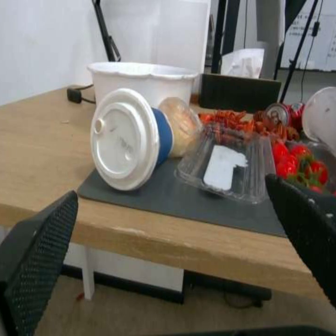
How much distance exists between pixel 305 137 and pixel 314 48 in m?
2.226

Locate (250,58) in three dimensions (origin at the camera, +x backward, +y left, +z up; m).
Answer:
(-0.704, -0.247, 0.248)

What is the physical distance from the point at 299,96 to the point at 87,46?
2.542m

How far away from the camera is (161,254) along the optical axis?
216 mm

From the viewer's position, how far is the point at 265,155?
13.29 inches

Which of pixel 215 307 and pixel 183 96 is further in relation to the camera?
pixel 215 307

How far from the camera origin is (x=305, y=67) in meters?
2.316

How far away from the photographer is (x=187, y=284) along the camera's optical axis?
113.7 cm

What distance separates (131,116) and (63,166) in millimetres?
136

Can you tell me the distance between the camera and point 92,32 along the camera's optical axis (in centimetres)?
78.5

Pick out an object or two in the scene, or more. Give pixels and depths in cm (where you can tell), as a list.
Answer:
- clear plastic tray (226, 166)
- white lid (126, 138): 24.8 cm

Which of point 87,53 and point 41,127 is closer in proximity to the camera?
point 41,127

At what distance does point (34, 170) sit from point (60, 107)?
314 mm

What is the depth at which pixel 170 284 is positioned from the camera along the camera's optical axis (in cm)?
105.2

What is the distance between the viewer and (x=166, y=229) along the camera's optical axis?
225 mm

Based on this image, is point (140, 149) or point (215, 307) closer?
point (140, 149)

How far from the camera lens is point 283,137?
43.9cm

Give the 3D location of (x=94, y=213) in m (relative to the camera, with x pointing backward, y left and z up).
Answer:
(-0.233, 0.077, -0.036)
